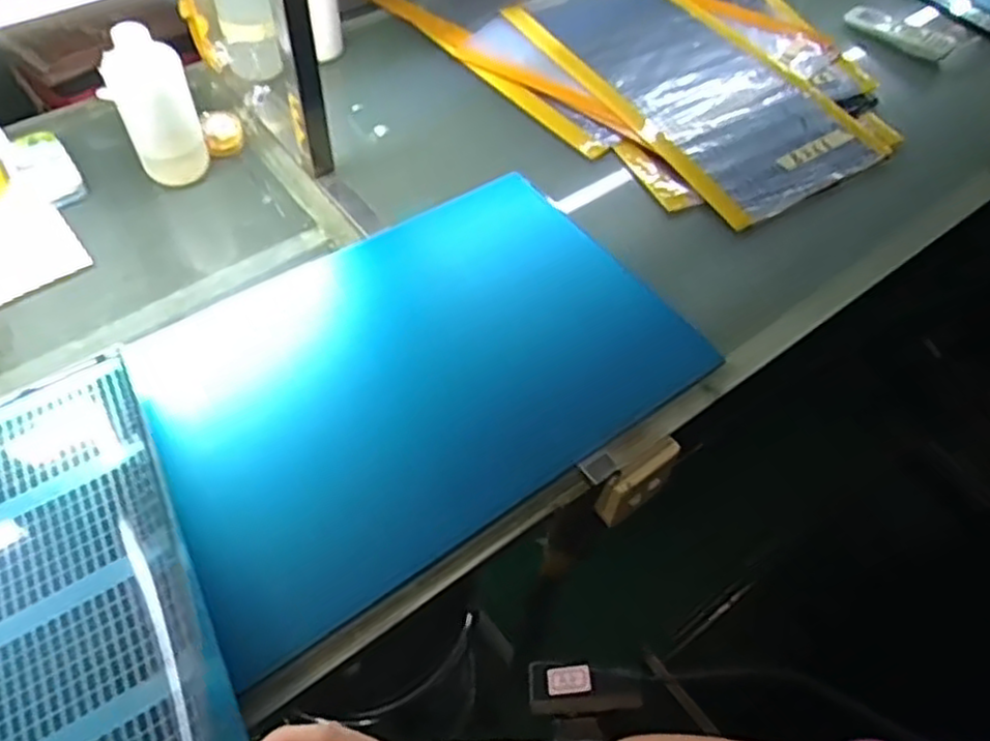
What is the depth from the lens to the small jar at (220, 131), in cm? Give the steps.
Edge pixels: (222, 111), (222, 158)
True size parallel to the image plane ≈ 5.7 cm
Size in pixels = 158 - 111 = 47 px
Focal length ≈ 740 px
Depth = focal length * true size / size in pixels = 740 * 5.7 / 47 = 89.7 cm
